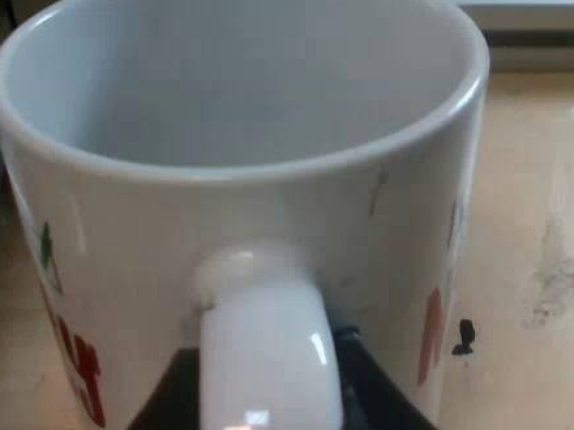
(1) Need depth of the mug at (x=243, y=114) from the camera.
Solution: ~6.8 in
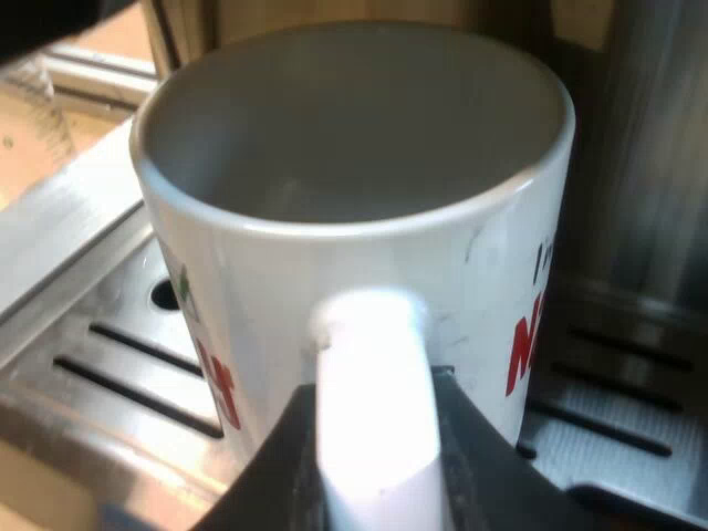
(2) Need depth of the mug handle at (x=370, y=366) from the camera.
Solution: ~3.8 in
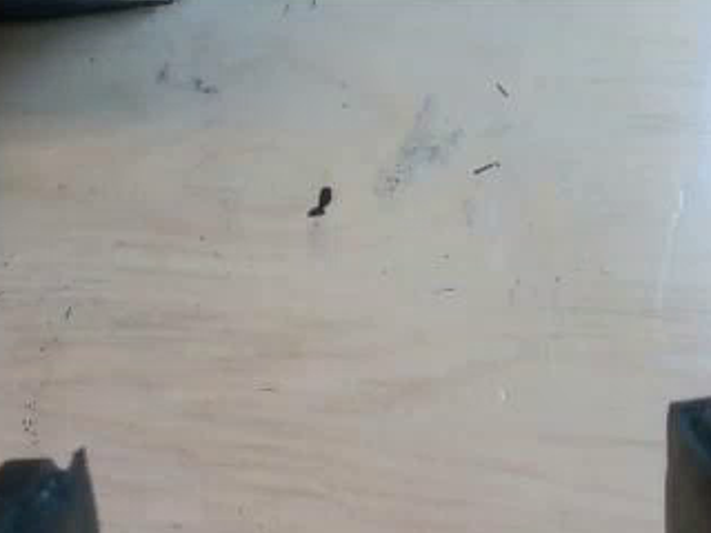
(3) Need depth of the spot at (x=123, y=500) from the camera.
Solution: ~14.6 in
